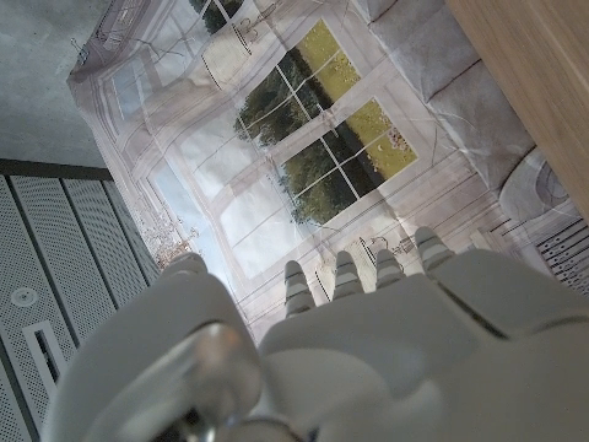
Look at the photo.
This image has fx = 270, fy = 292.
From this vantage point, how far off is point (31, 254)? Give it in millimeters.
1154 mm

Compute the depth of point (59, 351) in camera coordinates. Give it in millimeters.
1053 mm

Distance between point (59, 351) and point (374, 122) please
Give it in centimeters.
131.2 cm

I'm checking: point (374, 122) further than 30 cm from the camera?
yes

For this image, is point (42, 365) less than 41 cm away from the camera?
no

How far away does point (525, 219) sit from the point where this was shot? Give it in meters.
0.436 m

